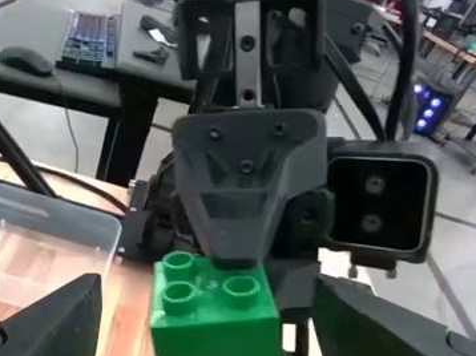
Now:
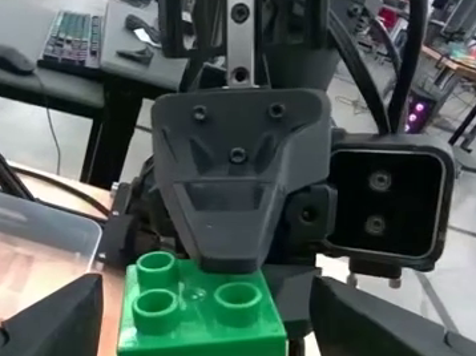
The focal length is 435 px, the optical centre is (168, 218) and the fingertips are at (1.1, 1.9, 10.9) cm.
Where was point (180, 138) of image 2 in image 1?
[197, 153]
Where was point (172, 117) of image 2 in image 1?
[190, 135]
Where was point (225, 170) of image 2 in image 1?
[235, 180]
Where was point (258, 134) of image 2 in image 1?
[263, 149]
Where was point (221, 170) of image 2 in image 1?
[232, 179]
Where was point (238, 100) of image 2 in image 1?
[246, 120]
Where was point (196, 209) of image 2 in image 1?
[209, 217]
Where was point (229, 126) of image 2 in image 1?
[239, 142]
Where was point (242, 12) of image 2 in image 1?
[249, 43]
